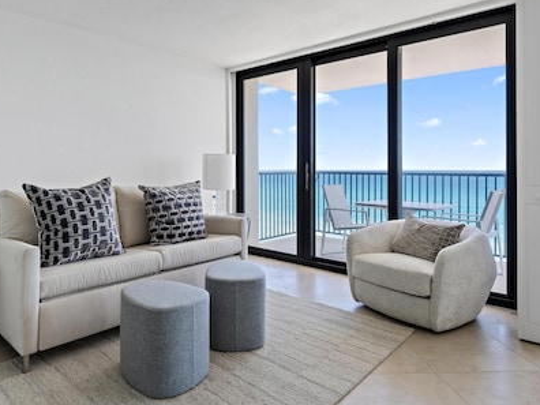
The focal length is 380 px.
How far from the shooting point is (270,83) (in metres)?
5.21

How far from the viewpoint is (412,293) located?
2.77m

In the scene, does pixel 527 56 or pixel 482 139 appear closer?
pixel 527 56

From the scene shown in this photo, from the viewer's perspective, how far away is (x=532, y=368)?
2.31 metres

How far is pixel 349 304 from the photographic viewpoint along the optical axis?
3256mm

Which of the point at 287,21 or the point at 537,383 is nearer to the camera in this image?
the point at 537,383

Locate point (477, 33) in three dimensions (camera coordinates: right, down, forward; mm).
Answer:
(1948, -1604, 3678)

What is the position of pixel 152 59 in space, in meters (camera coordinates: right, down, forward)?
(-1.27, -1.54, 3.95)

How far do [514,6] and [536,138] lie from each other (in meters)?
1.19

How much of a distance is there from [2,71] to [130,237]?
1.69 m

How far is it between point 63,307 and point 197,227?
131cm

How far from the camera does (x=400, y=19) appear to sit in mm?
3367

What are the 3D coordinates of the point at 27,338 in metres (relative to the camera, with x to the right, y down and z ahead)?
(-1.31, 0.73, 2.04)

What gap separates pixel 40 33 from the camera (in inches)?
121

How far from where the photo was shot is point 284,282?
3849 millimetres

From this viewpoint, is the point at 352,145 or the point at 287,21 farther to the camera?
the point at 352,145

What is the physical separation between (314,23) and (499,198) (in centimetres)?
248

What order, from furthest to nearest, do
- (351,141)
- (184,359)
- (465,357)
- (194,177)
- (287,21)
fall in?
(351,141), (194,177), (287,21), (465,357), (184,359)

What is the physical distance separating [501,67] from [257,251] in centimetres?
336

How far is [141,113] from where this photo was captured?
12.8 ft

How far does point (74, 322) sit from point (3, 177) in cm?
151

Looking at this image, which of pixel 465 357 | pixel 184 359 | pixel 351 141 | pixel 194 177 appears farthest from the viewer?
pixel 351 141

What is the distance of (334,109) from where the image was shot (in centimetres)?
480
